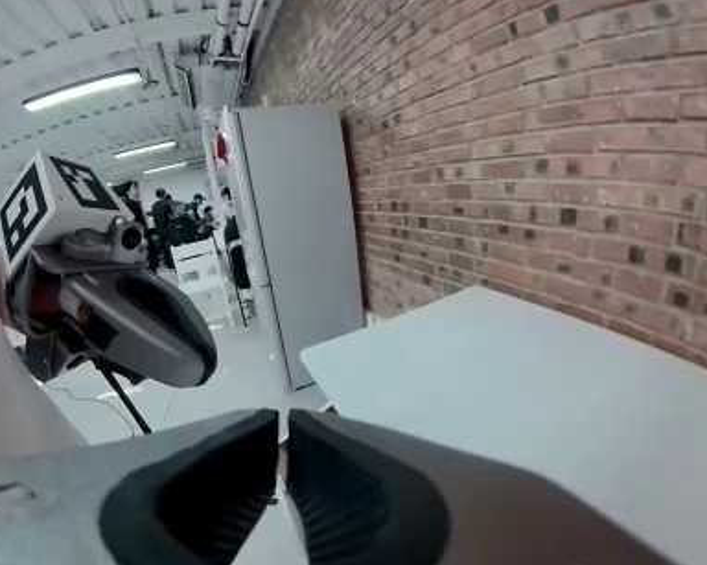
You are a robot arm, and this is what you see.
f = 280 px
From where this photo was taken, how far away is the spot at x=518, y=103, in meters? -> 0.630 meters.
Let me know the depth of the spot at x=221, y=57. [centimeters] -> 200.7 centimeters.
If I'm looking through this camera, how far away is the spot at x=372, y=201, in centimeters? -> 136.4 centimeters.
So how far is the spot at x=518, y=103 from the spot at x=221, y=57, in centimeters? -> 272.9 centimeters.
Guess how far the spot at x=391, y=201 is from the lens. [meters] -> 1.233 meters.
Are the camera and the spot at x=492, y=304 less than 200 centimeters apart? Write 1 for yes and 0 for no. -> 1
